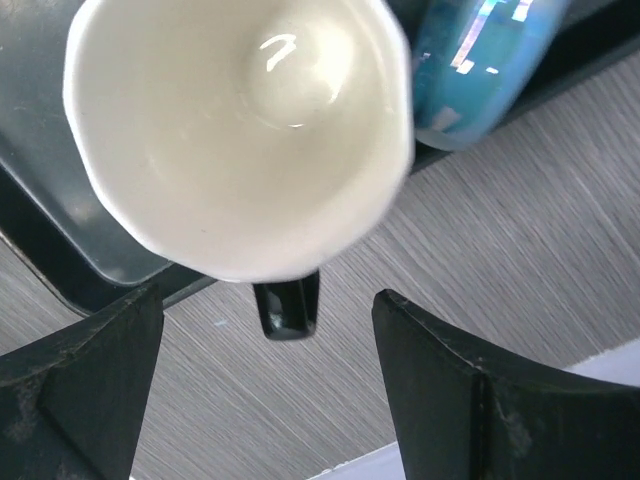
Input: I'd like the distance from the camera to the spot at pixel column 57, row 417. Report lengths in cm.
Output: Approx. 7.3 centimeters
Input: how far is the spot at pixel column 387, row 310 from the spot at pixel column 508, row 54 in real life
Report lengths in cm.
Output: Approx. 7.4 centimeters
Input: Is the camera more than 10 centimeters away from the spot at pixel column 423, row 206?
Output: Yes
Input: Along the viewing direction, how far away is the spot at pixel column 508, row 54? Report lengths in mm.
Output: Approx. 98 millimeters
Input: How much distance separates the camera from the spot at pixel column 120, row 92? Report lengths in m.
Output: Approx. 0.109 meters
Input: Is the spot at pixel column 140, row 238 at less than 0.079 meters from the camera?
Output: No
